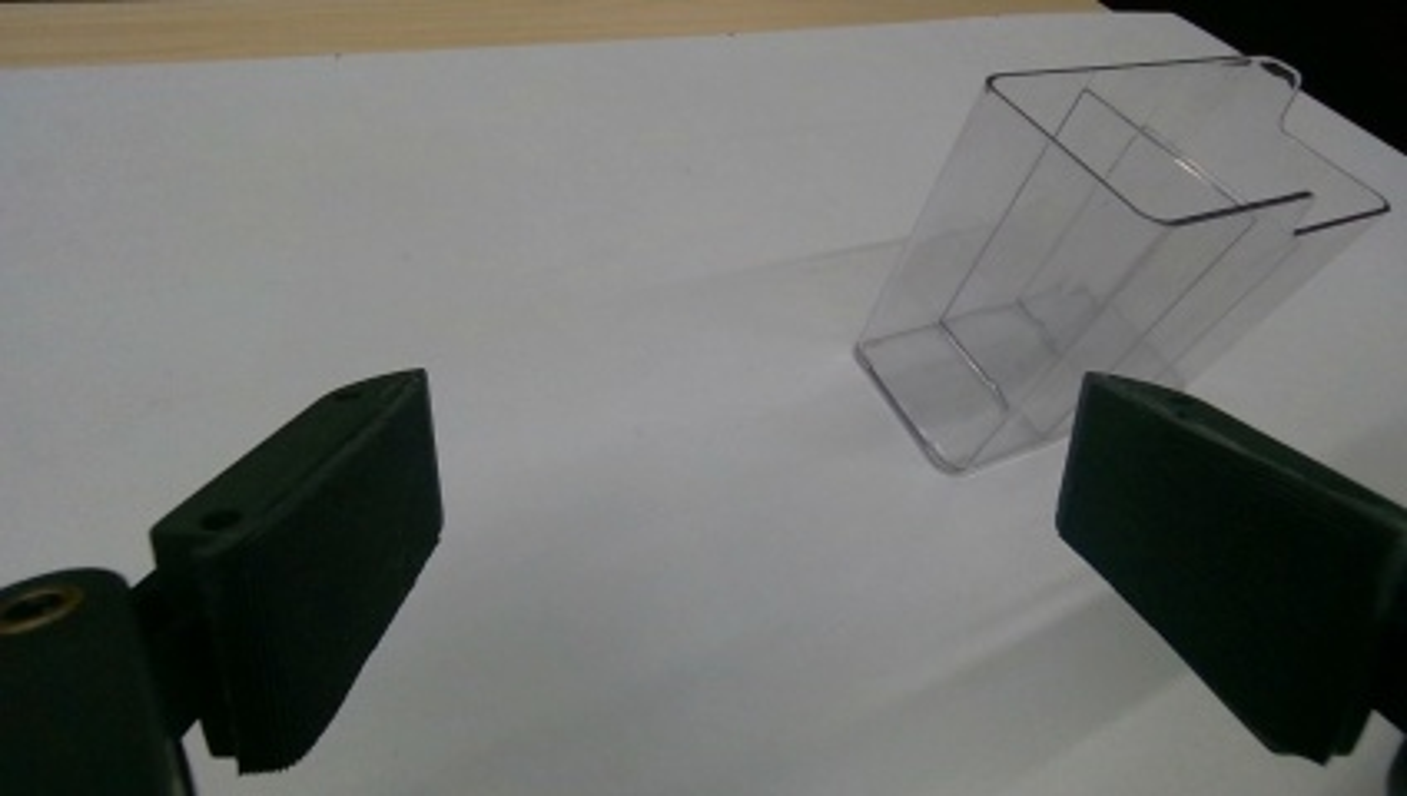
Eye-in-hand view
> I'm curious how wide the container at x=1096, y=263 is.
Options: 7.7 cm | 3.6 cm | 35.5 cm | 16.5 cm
16.5 cm
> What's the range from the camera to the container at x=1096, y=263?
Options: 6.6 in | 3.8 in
6.6 in
